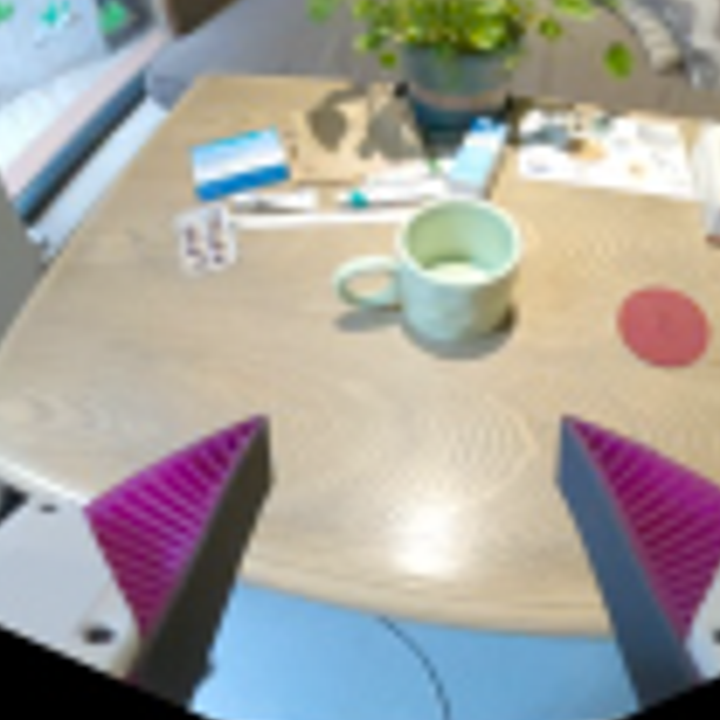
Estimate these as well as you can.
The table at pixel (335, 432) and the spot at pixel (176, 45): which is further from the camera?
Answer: the spot at pixel (176, 45)
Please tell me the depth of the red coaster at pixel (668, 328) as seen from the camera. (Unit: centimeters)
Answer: approximately 50.1 cm
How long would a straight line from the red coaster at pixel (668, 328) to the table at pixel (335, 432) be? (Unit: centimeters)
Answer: approximately 30.7 cm
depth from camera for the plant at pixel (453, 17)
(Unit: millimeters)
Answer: approximately 538 mm
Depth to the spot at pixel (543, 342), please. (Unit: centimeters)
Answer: approximately 50.9 cm
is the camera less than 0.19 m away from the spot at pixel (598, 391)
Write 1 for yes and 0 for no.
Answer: 0
